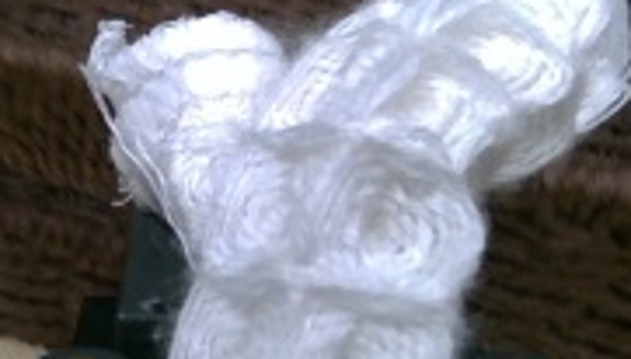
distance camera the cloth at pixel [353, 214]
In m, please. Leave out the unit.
0.067
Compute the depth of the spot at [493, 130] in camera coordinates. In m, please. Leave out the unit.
0.071
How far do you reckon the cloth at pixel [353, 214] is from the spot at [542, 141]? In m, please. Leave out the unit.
0.020
